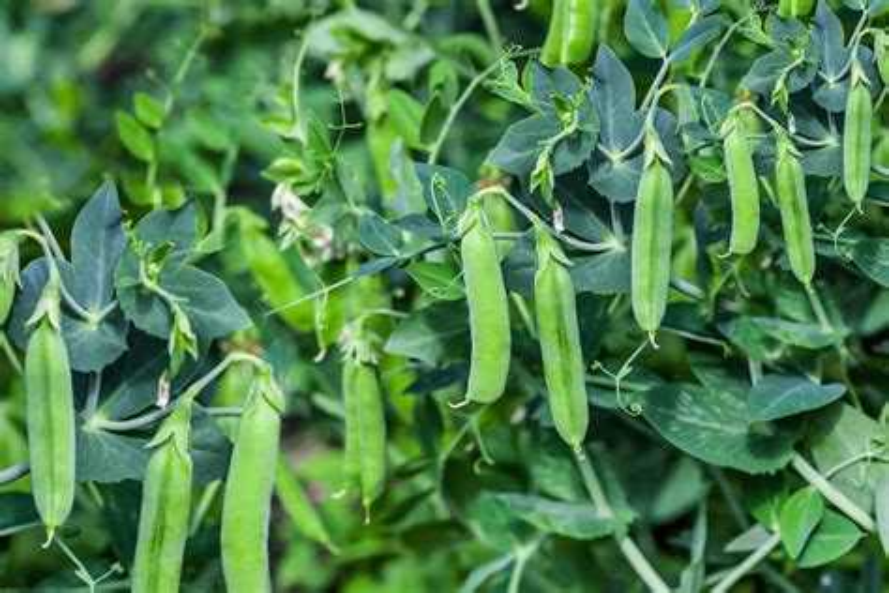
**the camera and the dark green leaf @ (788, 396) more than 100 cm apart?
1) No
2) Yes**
1) No

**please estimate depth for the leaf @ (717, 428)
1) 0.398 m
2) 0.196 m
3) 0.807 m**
3) 0.807 m

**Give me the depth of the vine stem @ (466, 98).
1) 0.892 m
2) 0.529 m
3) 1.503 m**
1) 0.892 m

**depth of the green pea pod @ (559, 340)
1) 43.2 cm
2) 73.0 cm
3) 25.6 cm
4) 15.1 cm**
2) 73.0 cm

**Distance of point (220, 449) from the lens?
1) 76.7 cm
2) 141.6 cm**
1) 76.7 cm

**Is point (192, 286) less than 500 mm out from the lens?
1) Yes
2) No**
2) No

